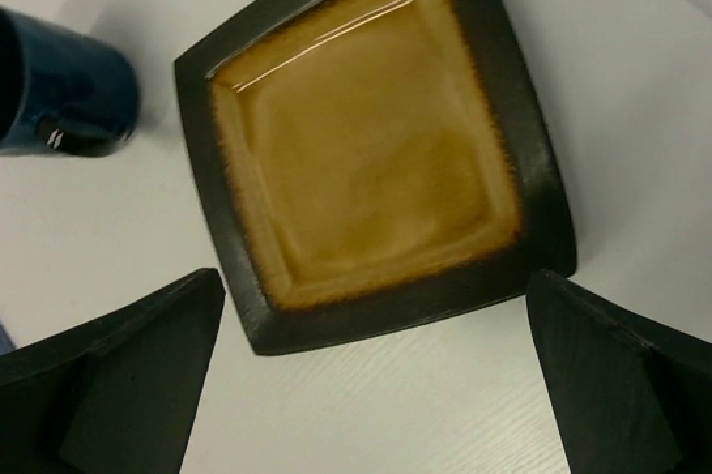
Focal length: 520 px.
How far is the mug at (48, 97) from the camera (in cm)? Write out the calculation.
Real size ≈ 8.0 cm
Edge pixels: (48, 152), (50, 23)
Size in the image = √((50 - 48)² + (152 - 23)²) = 129 px
Distance = focal length · real size / size in the image = 520 · 8.0 / 129 = 32.2 cm
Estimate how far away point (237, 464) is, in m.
0.33
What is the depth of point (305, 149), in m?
0.30
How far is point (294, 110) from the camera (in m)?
0.30
